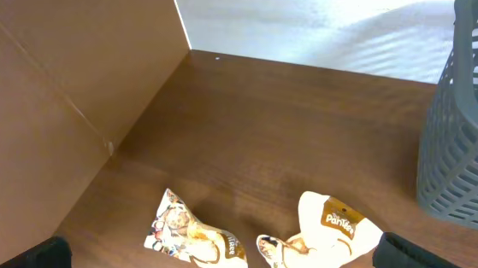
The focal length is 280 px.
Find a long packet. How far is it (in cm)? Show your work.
Pixel: (196, 242)
Opposite edges: (155, 217), (245, 256)
Apparent size = √((245 - 155)² + (256 - 217)²) = 98 px
Physical size ≈ 18.2 cm
Distance = focal length × physical size / apparent size = 280 × 18.2 / 98 = 52.0 cm
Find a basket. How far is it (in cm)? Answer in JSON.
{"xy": [463, 145], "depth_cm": 31.8}
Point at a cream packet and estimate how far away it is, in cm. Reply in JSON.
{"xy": [339, 236], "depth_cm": 45.8}
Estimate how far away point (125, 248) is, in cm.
55.4
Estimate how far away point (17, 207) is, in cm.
51.9
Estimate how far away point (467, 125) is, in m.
0.28
